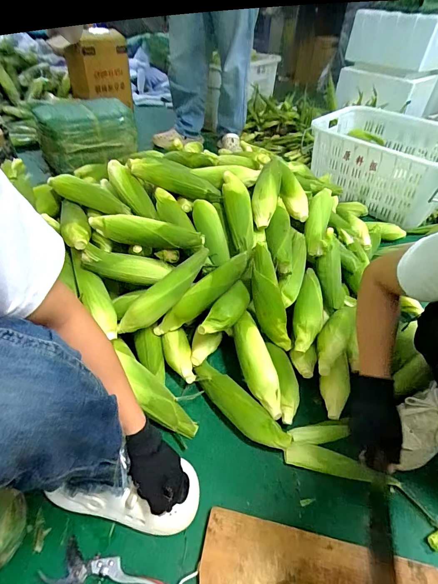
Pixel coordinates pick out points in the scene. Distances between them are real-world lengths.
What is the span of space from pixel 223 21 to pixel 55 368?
1757mm

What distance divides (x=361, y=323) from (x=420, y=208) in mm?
864

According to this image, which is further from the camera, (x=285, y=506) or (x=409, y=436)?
(x=409, y=436)

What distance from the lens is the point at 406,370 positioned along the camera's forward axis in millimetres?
770

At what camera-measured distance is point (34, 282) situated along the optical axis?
0.301 meters

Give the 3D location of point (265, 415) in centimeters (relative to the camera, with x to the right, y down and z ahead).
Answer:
(9.3, 24.4, 64.2)

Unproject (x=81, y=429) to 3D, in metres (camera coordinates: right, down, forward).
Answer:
(-0.109, 0.109, 0.257)

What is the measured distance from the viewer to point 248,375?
684 mm

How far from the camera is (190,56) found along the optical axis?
1567mm

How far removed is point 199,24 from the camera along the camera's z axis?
5.645 feet

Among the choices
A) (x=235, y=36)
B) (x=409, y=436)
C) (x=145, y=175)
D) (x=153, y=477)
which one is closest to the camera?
(x=153, y=477)

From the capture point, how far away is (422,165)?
1.134m

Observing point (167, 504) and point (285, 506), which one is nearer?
point (167, 504)

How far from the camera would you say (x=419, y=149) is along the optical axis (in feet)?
4.714

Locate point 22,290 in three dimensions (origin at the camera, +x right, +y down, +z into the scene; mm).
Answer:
(-179, -1, 296)

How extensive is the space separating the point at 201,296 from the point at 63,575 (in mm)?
520

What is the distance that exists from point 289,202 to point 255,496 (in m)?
0.699

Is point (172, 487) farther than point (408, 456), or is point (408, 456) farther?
point (408, 456)

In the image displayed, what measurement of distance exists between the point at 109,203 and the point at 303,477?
74.9cm

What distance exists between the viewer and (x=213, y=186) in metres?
0.826

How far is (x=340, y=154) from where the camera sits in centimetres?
134.9

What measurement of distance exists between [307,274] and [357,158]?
2.324 feet

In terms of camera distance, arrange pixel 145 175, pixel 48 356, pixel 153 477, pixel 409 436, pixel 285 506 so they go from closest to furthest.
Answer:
pixel 48 356
pixel 153 477
pixel 285 506
pixel 409 436
pixel 145 175
